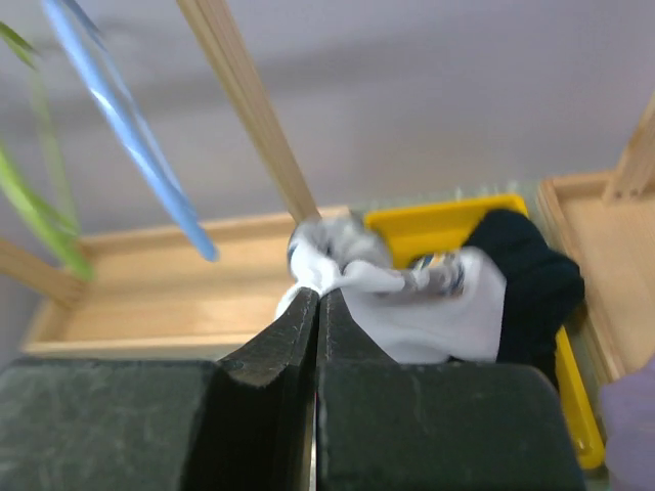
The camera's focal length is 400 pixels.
the point at x=489, y=456 camera range:
2.9cm.
the point at x=361, y=193 observed depth:
74.4cm.
depth at the point at x=408, y=237:
68.1cm.
camera-to-point at x=201, y=258 distance:
76.6cm.
depth at the point at x=297, y=118:
60.8cm.
Euclidean the point at x=489, y=456–the point at x=361, y=193:
72.3cm.
camera range to the point at x=314, y=57:
52.6cm.
Euclidean distance the point at x=201, y=258 to the point at x=521, y=77:
61.2cm.
